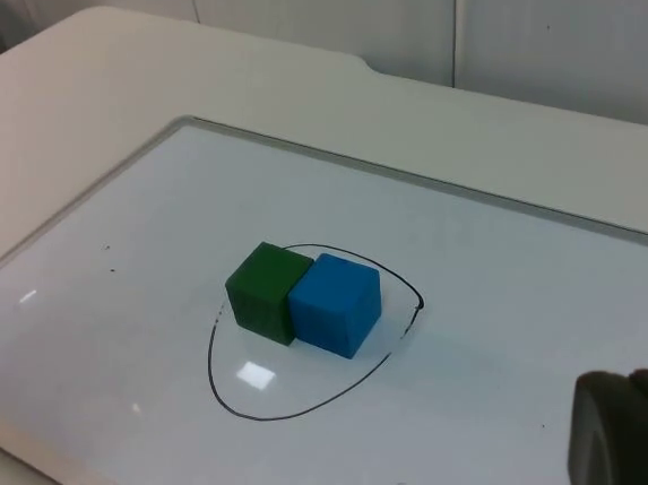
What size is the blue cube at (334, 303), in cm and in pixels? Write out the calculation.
Real span ~ 6.9 cm
Endpoints: (318, 346), (351, 261)
Span in pixels = sqrt((351 - 318)**2 + (346 - 261)**2) = 91 px
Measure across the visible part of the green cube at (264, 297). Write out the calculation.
Real span ~ 6.7 cm
Endpoints: (253, 331), (281, 248)
Span in pixels = sqrt((281 - 253)**2 + (331 - 248)**2) = 88 px
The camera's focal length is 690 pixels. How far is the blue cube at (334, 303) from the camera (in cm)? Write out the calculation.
Distance = focal length * real span / span in pixels = 690 * 6.9 / 91 = 52.3 cm
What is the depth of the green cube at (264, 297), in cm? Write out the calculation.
Distance = focal length * real span / span in pixels = 690 * 6.7 / 88 = 52.5 cm
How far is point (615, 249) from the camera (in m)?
0.584
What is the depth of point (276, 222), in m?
0.641
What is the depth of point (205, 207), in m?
0.666
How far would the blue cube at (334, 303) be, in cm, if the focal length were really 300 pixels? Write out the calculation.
Distance = focal length * real span / span in pixels = 300 * 6.9 / 91 = 22.7 cm
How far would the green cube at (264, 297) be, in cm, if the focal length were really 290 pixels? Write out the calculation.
Distance = focal length * real span / span in pixels = 290 * 6.7 / 88 = 22.1 cm
